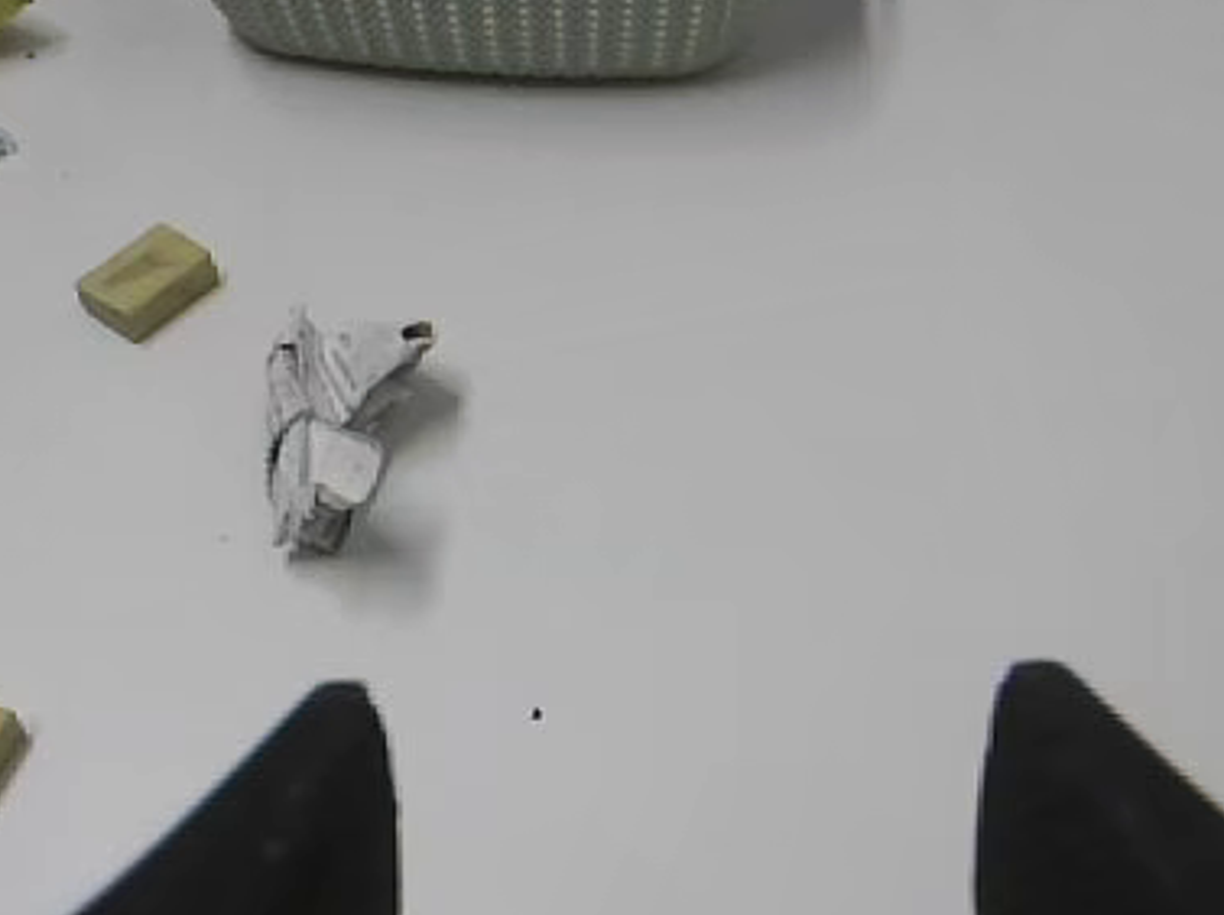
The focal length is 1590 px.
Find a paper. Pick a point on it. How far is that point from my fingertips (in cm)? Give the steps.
Where the fingertips would meet: pixel (695, 797), depth ~ 12.1 cm
Paper: pixel (332, 387), depth ~ 41.0 cm
Forward = object depth - fingertip depth = 41.0 - 12.1 = 28.9 cm
Right of the fingertips ~ -9.6 cm
Down from the fingertips ~ -4.5 cm
Total distance = sqrt(forward**2 + right**2 + down**2) = sqrt(28.9**2 + (-9.6)**2 + (-4.5)**2) = 30.8 cm
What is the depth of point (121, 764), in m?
0.360
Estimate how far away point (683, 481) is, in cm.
41.5
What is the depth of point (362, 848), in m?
0.108
